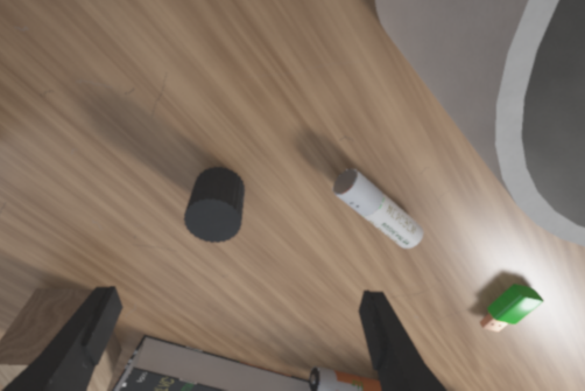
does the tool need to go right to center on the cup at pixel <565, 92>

Yep

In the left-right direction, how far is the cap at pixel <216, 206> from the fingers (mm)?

Left: 12 millimetres

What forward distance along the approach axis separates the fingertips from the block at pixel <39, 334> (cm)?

2.8 centimetres

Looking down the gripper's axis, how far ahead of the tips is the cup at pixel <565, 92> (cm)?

0.7 centimetres

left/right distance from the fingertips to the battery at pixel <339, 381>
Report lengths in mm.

Right: 63 millimetres

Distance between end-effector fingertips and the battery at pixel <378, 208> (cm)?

7.3 centimetres

